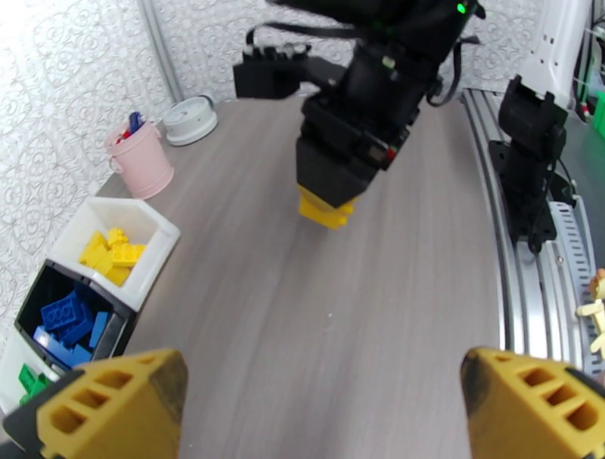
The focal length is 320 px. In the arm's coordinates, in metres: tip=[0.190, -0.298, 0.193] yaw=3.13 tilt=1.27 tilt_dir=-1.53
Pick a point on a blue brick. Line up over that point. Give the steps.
Blue brick: at (101, 318)
Going straight down, the gripper lands at: (354, 429)
Offset right in the image ≈ -0.279 m
Offset up in the image ≈ 0.091 m
Image right, in the arm's axes = (cos(yaw), sin(yaw)) = (cos(3.13), sin(3.13)) = (-1.000, 0.012)
Image up, in the arm's axes = (-sin(yaw), cos(yaw)) = (-0.012, -1.000)
Move = offset right * image right + offset up * image up = -0.279 * (-1.000, 0.012) + 0.091 * (-0.012, -1.000) = (0.278, -0.094) m
New position = tip + move = (0.190, -0.298) + (0.278, -0.094) = (0.468, -0.392) m
Distance to move = sqrt(0.278^2 + (-0.094)^2) = 0.293 m
Lined up before the move (within 0.02 m)? 0.293 >= 0.02, so no
